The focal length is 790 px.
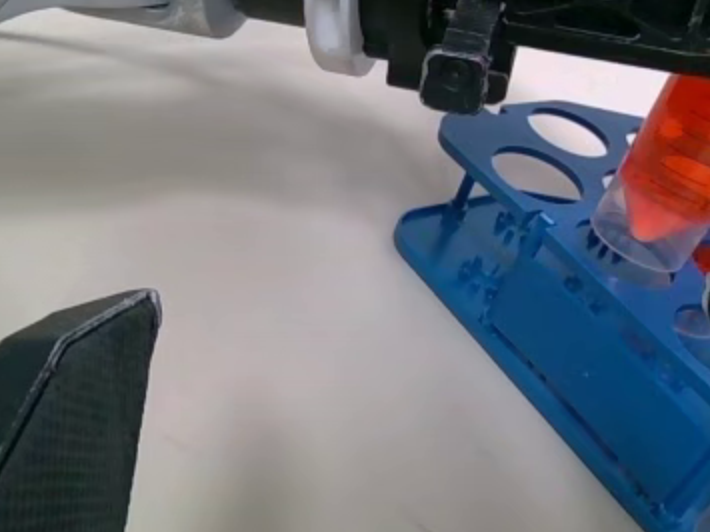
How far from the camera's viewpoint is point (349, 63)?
6.92 inches

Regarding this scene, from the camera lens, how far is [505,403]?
215 millimetres

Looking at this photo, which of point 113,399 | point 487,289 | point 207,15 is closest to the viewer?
point 113,399

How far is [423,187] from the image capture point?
280 mm

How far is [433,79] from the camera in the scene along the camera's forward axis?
153 mm

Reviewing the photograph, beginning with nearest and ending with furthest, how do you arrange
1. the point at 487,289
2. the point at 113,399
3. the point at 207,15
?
the point at 113,399
the point at 207,15
the point at 487,289

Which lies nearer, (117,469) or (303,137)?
(117,469)

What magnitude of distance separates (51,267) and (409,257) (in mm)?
104

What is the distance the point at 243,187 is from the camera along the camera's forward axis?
0.826 feet

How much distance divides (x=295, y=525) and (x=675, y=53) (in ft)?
0.402

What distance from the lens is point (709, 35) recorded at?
0.149m

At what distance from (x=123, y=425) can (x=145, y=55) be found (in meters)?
0.235

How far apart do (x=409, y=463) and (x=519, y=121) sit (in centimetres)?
10.8

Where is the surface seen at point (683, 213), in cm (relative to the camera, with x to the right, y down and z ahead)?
(7.8, -1.3, 18.6)

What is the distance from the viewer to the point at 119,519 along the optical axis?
0.085 m

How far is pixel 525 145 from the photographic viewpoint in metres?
0.228

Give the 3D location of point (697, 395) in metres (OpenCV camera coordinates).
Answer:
(0.079, 0.030, 0.181)

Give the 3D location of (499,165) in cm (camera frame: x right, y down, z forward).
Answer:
(4.3, -3.0, 23.6)

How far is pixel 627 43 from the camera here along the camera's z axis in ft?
0.506

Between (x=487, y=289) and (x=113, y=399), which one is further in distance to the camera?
(x=487, y=289)

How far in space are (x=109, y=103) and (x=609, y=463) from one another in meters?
0.192

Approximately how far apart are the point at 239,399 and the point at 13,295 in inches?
2.43

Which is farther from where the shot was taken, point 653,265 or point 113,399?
point 653,265
